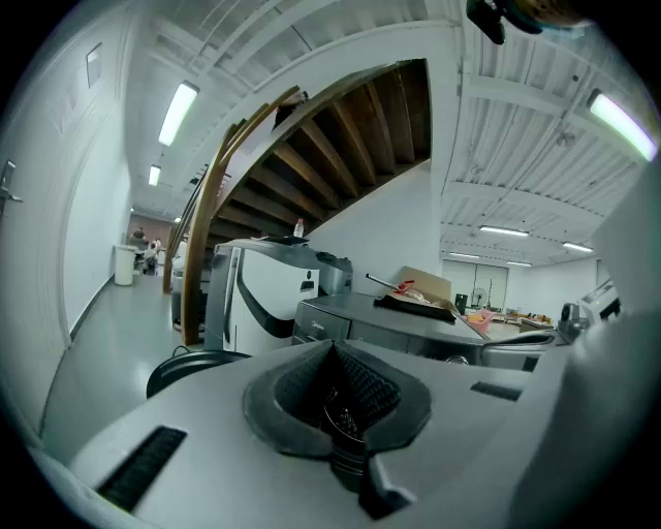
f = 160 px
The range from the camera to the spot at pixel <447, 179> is 1.7 metres.
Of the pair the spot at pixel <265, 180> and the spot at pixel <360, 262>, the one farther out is the spot at pixel <360, 262>.
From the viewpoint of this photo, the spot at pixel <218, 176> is 1.2 metres away.
